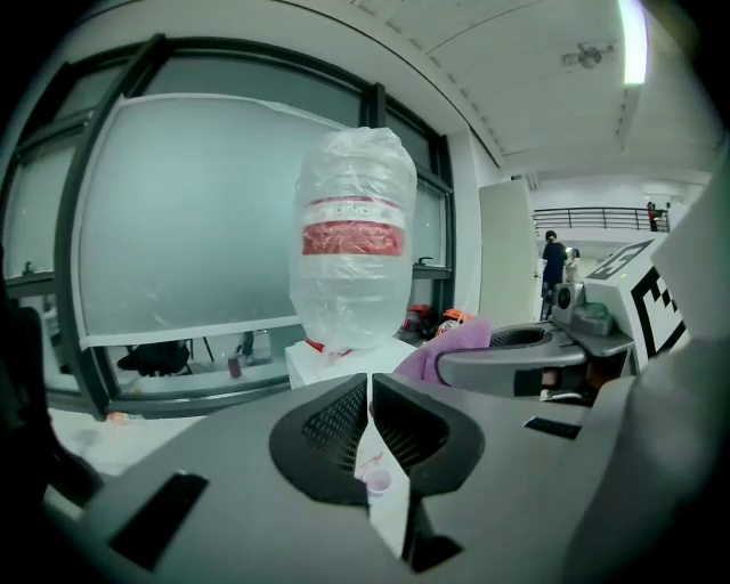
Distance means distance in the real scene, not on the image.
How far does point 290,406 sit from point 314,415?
0.044ft

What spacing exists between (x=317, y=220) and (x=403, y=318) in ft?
0.871

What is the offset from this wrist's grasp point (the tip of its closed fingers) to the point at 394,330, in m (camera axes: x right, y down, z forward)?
(0.048, 0.029, 0.240)

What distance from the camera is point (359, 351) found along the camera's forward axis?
0.360 m

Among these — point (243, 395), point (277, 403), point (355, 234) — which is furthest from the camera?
point (243, 395)

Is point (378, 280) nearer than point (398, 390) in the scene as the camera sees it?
No

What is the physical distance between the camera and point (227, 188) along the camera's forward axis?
0.573 m

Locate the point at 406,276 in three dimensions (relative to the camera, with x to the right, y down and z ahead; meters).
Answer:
(0.082, -0.029, 0.352)

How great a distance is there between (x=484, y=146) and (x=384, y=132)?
7.671 feet

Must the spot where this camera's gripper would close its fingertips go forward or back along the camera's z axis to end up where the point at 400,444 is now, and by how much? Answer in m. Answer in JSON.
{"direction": "back", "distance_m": 0.035}

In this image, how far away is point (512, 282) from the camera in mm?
1089

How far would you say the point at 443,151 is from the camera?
55.70 inches

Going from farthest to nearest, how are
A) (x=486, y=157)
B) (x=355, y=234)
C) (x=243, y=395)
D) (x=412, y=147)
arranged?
(x=486, y=157) > (x=412, y=147) > (x=243, y=395) > (x=355, y=234)

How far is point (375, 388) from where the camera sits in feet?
0.319

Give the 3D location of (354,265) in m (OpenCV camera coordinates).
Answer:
(-0.020, -0.041, 0.272)

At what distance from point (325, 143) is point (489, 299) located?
149.9 centimetres

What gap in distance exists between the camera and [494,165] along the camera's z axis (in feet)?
5.472

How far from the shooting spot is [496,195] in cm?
111.6

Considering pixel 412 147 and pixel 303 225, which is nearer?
pixel 303 225

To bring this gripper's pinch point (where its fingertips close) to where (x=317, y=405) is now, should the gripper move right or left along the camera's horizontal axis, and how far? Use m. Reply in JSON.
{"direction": "left", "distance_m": 0.030}

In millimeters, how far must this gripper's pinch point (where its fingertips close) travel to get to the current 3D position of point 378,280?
194

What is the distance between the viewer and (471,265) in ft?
4.452

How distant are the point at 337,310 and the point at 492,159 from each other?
278.8 cm

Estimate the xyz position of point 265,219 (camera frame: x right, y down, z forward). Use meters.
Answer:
(-0.471, -0.330, 0.698)

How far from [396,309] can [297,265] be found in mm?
210

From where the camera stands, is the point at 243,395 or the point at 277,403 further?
the point at 243,395

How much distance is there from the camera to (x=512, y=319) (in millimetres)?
1088
